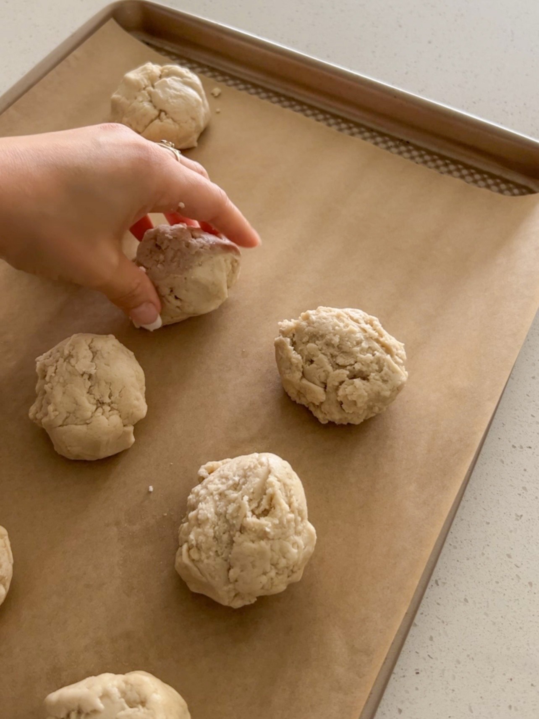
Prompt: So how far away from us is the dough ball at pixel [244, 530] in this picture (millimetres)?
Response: ~441 mm

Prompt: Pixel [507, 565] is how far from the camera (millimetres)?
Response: ~475 mm

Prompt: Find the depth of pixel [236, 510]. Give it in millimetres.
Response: ~446 mm

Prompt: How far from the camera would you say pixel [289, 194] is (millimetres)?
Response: ~572 mm

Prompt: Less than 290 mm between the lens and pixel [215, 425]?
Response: No

